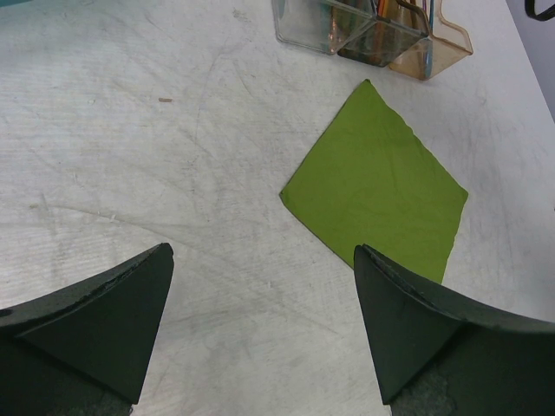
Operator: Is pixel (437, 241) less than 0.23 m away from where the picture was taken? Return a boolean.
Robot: False
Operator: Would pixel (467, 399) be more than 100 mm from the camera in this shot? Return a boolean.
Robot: False
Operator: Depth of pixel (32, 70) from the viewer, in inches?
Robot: About 9.1 in
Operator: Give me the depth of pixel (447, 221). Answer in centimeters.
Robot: About 40.2 cm
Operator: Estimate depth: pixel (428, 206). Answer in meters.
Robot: About 0.393 m
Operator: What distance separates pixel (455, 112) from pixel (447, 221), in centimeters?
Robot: About 17.6 cm
